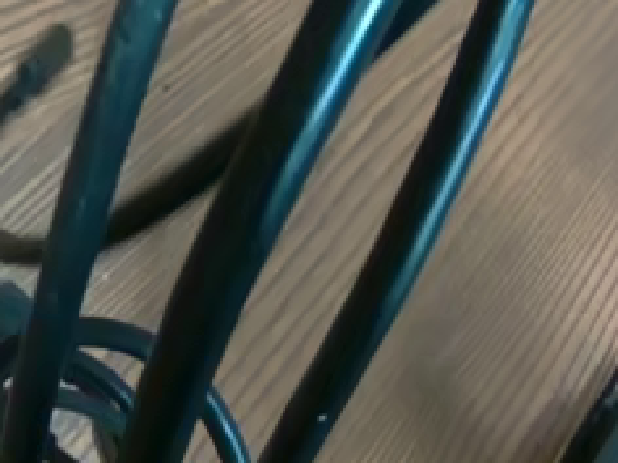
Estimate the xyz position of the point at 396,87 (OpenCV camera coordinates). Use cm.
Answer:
(4.6, -8.0, 50.4)

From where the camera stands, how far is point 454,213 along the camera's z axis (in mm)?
494

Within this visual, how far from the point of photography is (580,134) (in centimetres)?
58.1

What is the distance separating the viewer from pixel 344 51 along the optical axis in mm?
69

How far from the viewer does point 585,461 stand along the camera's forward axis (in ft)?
1.48

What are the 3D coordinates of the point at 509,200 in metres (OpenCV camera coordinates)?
(0.110, -0.017, 0.522)

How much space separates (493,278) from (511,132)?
0.333 ft

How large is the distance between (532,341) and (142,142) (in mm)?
241

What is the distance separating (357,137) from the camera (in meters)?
0.47

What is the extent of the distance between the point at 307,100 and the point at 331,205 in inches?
14.85

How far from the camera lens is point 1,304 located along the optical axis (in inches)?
12.95

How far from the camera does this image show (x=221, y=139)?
1.386 ft

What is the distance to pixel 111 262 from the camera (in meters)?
0.36

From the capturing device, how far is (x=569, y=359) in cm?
50.3

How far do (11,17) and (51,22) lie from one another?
0.063 ft

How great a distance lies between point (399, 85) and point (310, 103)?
0.45m

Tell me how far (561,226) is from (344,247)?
162mm

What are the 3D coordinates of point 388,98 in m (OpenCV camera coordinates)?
(0.041, -0.074, 0.498)
